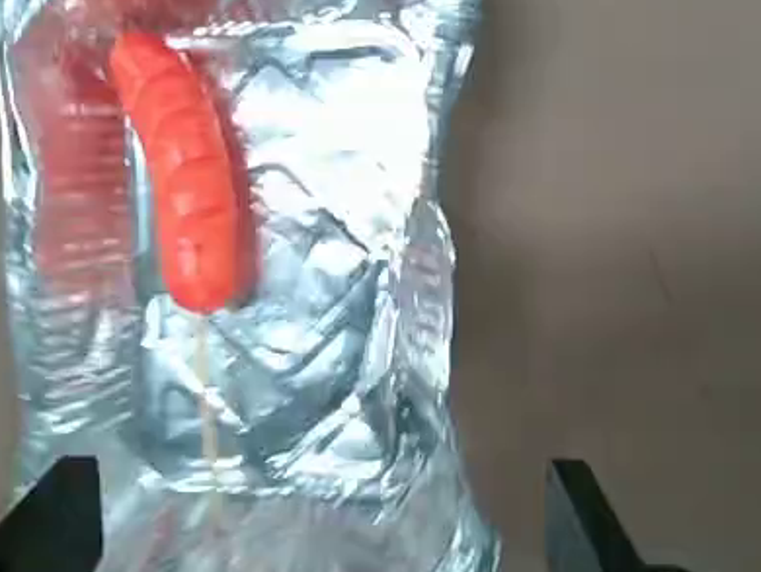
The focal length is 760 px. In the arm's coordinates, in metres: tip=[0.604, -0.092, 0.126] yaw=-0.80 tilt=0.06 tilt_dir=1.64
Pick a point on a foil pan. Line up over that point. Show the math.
Foil pan: pixel (328, 328)
Going straight down, the gripper lands at: (363, 343)
Error right in the picture ≈ -0.012 m
Error up in the picture ≈ 0.003 m
Picture right, in the arm's axes = (cos(yaw), sin(yaw)) = (cos(-0.80), sin(-0.80)) = (0.697, -0.717)
Picture up, in the arm's axes = (-sin(yaw), cos(yaw)) = (0.717, 0.697)
Move = error right × picture right + error up × picture up = -0.012 × (0.697, -0.717) + 0.003 × (0.717, 0.697) = (-0.006, 0.011) m
Goal = tip + move = (0.604, -0.092) + (-0.006, 0.011) = (0.598, -0.081) m
Length of the move = √((-0.006)² + 0.011²) = 0.013 m
Lined up before the move (within 0.02 m)? 0.013 < 0.02, so yes
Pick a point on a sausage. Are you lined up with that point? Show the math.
Sausage: pixel (192, 176)
Going straight down, the gripper lands at: (363, 343)
Error right in the picture ≈ -0.059 m
Error up in the picture ≈ 0.057 m
Picture right, in the arm's axes = (cos(yaw), sin(yaw)) = (cos(-0.80), sin(-0.80)) = (0.697, -0.717)
Picture up, in the arm's axes = (-sin(yaw), cos(yaw)) = (0.717, 0.697)
Move = error right × picture right + error up × picture up = -0.059 × (0.697, -0.717) + 0.057 × (0.717, 0.697) = (0.000, 0.082) m
Goal = tip + move = (0.604, -0.092) + (0.000, 0.082) = (0.604, -0.010) m
Length of the move = √(0.000² + 0.082²) = 0.082 m
Lined up (within 0.02 m)? 0.082 ≥ 0.02, so no
